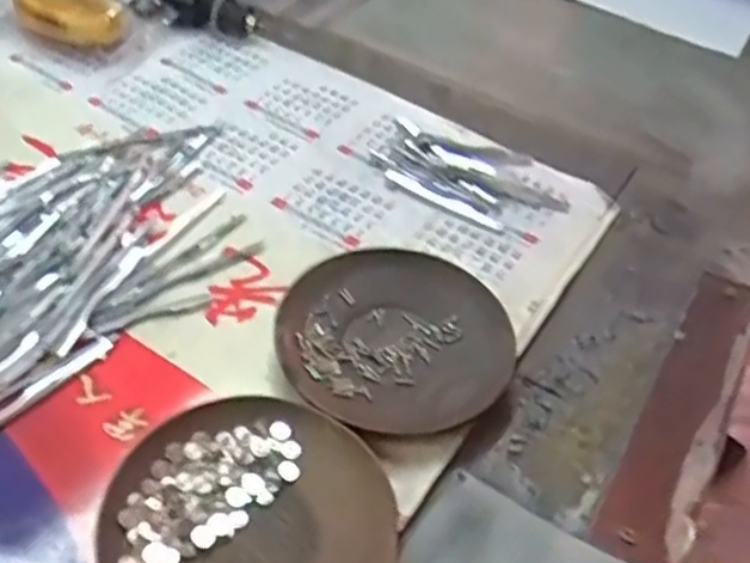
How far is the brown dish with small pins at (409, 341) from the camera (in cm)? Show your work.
Edge pixels: (273, 341), (516, 341)
True size ≈ 12.2 cm
Size in pixels = 516 − 273 = 243 px
Focal length ≈ 780 px
Depth = focal length × true size ÷ size in pixels = 780 × 12.2 ÷ 243 = 39.2 cm
